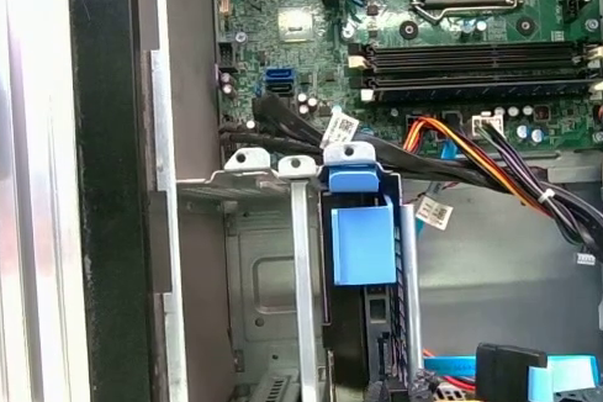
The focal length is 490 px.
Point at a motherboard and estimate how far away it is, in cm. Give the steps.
Location: (384, 17)
Endpoints: (216, 31), (601, 31)
Apparent size = 601 − 216 = 385 px
Real size ≈ 24.4 cm
Depth = focal length × real size ÷ apparent size = 490 × 24.4 ÷ 385 = 31.1 cm
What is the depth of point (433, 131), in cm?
29.5
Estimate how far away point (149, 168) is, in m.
0.15
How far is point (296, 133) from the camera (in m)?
0.25
